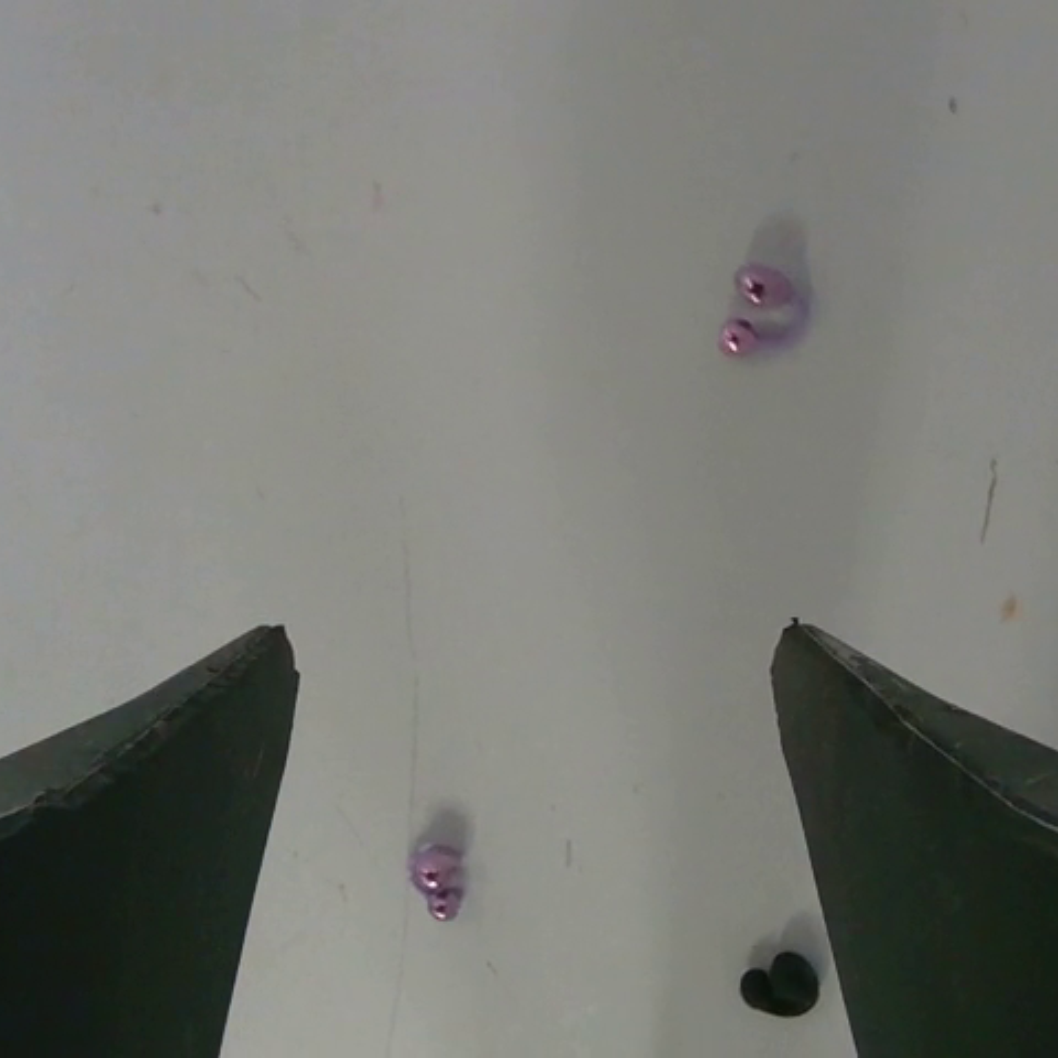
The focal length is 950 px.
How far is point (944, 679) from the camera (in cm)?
30.4
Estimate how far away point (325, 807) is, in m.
0.40
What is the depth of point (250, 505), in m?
0.39
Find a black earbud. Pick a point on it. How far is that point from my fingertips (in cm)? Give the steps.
Where the fingertips would meet: at (533, 642), depth ≈ 14.9 cm
Black earbud: at (785, 986), depth ≈ 33.1 cm
Ahead = object depth − fingertip depth = 33.1 − 14.9 = 18.2 cm
Right of the fingertips ≈ 8.8 cm
Down from the fingertips ≈ 14.2 cm
Total distance = √(ahead² + right² + down²) = √(18.2² + 8.8² + 14.2²) = 24.7 cm
